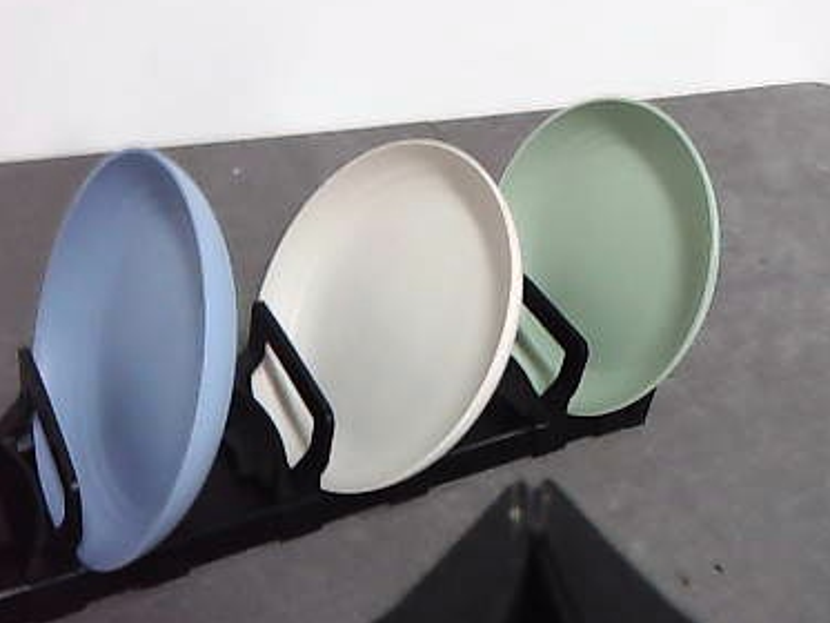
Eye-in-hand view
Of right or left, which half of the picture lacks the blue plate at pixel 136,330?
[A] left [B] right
[B]
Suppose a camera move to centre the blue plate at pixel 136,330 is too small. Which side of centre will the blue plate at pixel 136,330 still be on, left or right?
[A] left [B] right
[A]
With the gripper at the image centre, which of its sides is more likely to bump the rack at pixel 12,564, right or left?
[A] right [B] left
[B]
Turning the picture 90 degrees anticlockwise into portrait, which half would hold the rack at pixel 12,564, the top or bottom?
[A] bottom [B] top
[A]
